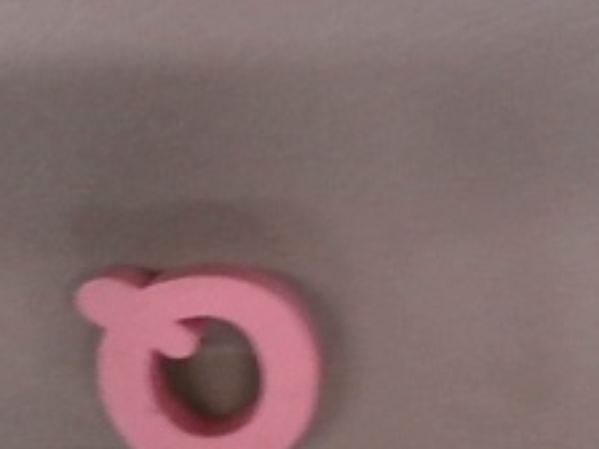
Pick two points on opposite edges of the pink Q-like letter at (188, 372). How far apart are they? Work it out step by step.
Actual size ≈ 3.3 cm
Opposite edges: (99, 375), (318, 368)
Size in the image = √((318 - 99)² + (375 - 368)²) = 219 px
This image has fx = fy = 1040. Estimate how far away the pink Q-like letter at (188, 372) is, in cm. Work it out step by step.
Distance from the camera = focal length × actual size / size in the image = 1040 × 3.3 / 219 = 15.7 cm
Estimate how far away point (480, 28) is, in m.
0.151
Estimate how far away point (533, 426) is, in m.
0.161
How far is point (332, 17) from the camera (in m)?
0.152
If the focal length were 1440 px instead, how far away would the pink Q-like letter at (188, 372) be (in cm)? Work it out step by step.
Distance from the camera = focal length × actual size / size in the image = 1440 × 3.3 / 219 = 21.7 cm
